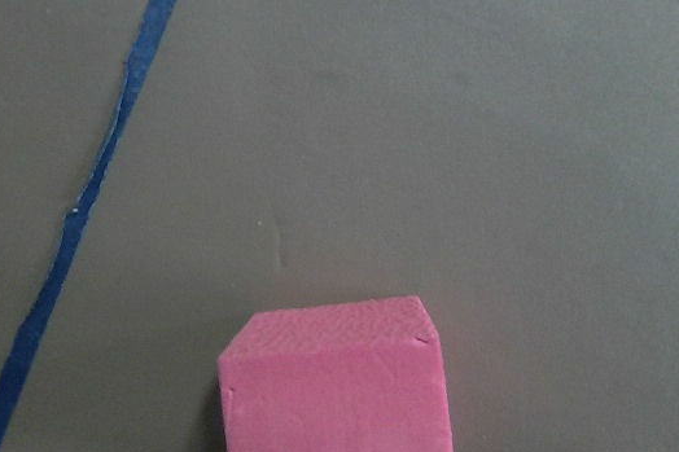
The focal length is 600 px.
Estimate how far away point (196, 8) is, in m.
0.222
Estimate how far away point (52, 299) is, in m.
0.224
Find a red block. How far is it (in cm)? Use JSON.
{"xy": [334, 400], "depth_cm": 15.8}
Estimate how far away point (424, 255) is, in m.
0.215
